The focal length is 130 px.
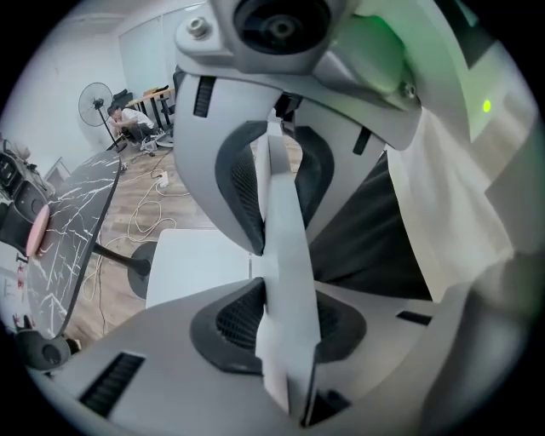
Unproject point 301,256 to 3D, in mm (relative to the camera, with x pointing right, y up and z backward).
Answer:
(15, -21, -65)

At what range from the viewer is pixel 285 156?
0.10m

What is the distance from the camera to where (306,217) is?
81 millimetres

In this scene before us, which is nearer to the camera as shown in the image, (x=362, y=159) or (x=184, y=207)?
(x=362, y=159)

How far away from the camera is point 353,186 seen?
70 mm

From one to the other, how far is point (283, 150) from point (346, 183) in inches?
2.48

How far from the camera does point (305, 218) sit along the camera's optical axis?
7.9 cm

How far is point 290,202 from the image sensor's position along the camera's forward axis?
0.258 feet

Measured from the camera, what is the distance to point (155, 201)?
95.4cm

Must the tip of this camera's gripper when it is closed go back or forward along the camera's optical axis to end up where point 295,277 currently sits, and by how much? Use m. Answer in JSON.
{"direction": "back", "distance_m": 0.051}

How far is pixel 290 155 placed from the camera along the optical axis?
5.269 feet

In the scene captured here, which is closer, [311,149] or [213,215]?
[311,149]

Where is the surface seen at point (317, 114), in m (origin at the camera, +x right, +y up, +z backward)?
(0.019, 0.044, -0.044)

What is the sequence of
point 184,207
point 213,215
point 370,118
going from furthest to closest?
point 184,207 → point 213,215 → point 370,118

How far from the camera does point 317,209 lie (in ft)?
0.27

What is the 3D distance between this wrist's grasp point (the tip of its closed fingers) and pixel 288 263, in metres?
0.06

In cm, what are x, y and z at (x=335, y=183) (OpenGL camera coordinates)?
(3.6, 1.9, -6.9)

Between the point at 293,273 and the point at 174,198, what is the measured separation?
133.5cm

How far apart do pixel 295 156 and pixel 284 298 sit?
1803 mm

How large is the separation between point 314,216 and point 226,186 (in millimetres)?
59

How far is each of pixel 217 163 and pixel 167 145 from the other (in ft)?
7.06

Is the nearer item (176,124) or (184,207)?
(176,124)

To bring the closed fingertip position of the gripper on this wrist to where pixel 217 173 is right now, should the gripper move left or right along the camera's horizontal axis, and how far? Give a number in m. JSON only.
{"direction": "left", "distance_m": 0.036}

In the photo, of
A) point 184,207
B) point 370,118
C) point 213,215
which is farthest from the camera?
point 184,207

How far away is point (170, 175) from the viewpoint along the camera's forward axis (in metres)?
1.15

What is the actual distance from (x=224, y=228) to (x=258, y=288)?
0.05 meters

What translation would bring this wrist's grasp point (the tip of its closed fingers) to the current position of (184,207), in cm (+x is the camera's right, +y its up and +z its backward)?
(-78.3, 13.7, -87.6)
